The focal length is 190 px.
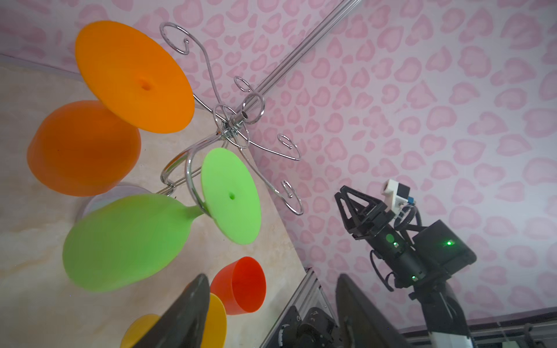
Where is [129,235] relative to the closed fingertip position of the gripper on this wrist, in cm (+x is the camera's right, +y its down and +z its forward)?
(-11.7, -0.3, 6.8)

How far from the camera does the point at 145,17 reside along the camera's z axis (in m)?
0.438

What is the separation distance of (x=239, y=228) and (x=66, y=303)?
0.339 meters

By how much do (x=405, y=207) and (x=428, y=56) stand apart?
1.589 ft

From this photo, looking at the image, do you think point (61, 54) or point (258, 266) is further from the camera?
point (61, 54)

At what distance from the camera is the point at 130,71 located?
135 mm

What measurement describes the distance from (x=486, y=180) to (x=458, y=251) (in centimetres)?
38.9

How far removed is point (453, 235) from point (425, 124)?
1.336ft

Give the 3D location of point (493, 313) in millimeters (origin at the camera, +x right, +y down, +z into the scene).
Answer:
(647, 376, 564)

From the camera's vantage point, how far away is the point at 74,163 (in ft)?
0.590

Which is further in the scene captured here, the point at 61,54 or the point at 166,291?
the point at 61,54

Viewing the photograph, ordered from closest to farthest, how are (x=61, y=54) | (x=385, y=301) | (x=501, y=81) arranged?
(x=61, y=54)
(x=501, y=81)
(x=385, y=301)

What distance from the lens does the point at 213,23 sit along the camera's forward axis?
523mm

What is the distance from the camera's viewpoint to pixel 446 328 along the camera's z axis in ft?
1.032

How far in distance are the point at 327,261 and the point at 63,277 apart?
0.767m

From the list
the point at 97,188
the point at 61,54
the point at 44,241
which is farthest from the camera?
the point at 61,54

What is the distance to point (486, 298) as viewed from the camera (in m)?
0.570

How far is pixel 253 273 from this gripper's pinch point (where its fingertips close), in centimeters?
31.3

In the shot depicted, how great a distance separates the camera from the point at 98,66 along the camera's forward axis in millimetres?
118

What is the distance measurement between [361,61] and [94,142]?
2.542 feet

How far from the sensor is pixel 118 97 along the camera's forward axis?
12.2cm

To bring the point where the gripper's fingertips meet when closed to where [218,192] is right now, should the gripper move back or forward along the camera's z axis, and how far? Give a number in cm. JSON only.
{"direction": "forward", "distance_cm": 4.7}

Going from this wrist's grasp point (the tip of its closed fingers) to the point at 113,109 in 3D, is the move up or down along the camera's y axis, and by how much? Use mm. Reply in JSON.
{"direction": "up", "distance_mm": 87}

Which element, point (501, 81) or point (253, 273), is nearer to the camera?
point (253, 273)

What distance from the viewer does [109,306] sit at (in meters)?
0.317

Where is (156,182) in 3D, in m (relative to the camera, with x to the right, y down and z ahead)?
(-0.277, 0.019, 0.474)

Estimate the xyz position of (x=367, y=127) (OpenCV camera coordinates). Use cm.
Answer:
(34.4, -15.7, 69.3)
